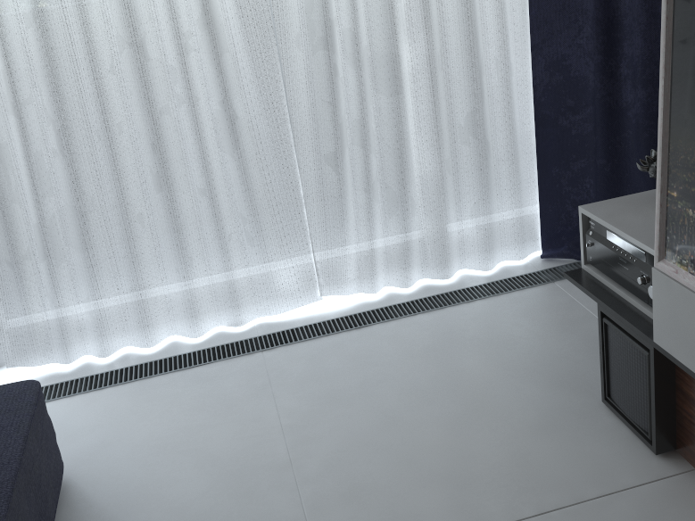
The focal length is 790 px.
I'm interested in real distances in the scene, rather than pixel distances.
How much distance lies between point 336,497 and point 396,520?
0.57 feet

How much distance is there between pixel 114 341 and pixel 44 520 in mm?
960

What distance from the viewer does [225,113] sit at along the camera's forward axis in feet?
8.47

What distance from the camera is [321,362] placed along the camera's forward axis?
2.60m

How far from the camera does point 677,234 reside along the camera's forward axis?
167 cm

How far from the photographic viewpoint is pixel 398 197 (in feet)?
9.34

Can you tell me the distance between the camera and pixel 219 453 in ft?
7.30

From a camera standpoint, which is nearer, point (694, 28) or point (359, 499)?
point (694, 28)

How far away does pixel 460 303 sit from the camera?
2.83 meters

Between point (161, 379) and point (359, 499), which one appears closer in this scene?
point (359, 499)

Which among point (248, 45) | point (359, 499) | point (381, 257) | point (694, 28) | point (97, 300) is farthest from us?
point (381, 257)

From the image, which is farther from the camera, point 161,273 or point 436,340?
point 161,273

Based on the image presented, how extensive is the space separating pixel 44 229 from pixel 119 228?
24cm

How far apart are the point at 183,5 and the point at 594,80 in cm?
153

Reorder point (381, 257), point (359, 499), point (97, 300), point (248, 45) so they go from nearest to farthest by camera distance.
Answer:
point (359, 499)
point (248, 45)
point (97, 300)
point (381, 257)

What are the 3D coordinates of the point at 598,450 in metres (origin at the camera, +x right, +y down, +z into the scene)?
(0.62, 0.47, 2.02)

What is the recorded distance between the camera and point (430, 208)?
9.55 feet

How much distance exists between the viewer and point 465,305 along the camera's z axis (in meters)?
2.82

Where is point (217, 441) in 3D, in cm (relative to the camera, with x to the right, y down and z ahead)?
(-37, 51, 228)

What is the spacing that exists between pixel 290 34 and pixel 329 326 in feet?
3.41

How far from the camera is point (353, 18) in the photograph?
8.46 feet

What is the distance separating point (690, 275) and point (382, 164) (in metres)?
1.37

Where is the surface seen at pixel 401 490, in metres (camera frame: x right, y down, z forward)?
(0.13, 0.56, 1.99)
